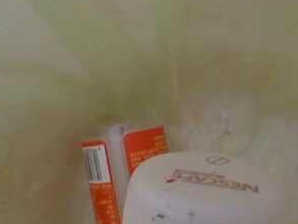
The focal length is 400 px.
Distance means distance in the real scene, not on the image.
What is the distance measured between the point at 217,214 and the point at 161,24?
0.133m

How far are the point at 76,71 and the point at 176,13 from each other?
6.8 cm

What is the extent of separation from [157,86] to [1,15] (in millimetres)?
128

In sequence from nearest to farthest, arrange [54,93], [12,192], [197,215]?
1. [197,215]
2. [54,93]
3. [12,192]

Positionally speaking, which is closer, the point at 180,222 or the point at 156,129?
the point at 180,222

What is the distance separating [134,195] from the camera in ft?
0.237

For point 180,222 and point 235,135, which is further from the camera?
point 235,135

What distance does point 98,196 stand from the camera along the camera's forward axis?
10.33 inches

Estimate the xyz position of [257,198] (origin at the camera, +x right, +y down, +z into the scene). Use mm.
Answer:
(19, 15, 68)

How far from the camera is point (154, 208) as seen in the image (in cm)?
6.8

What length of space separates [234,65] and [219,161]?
0.148 meters

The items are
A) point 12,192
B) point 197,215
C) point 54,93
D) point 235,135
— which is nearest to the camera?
point 197,215

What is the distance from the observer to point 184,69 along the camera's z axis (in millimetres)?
242

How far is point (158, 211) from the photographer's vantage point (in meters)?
0.067

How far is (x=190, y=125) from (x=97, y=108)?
76 mm

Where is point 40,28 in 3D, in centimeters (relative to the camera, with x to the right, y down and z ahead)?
(-4.4, -3.4, 16.7)

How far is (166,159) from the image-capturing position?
0.272 feet

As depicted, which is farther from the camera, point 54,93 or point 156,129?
point 156,129

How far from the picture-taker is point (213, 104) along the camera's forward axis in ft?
0.946

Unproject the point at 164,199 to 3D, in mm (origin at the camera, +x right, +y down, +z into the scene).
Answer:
(3, 15, 68)

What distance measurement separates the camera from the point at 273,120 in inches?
11.29

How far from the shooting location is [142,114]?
0.281m

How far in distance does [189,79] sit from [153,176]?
0.188m
